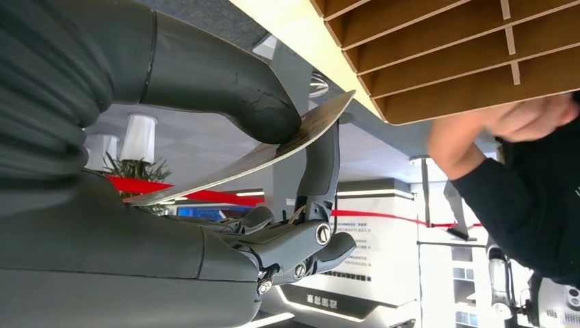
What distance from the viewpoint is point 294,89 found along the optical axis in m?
1.576

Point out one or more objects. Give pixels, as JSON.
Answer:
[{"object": "card", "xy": [273, 151]}, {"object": "box", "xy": [438, 61]}]

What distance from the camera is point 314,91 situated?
227.2 centimetres
